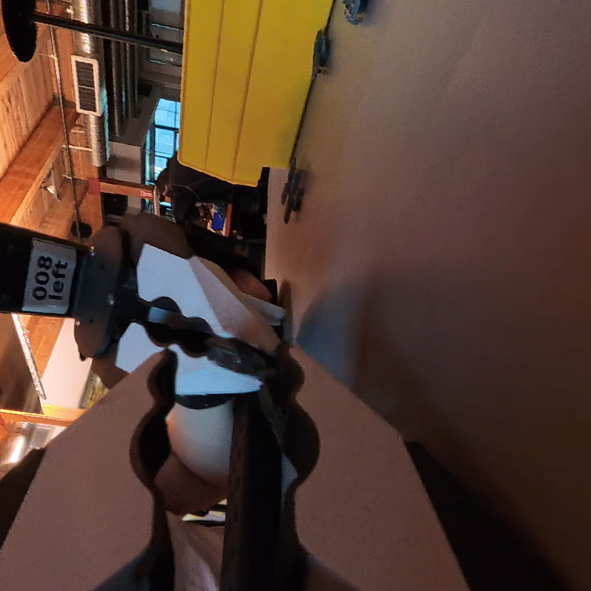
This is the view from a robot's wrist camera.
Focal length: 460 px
### Depth to pixel (414, 533), please.
72 millimeters.

### how far away is pixel (409, 549) from the camera in this shot
69 millimeters.

### Work out how far pixel (449, 570) is from the camera's viewpoint.
66 millimeters.

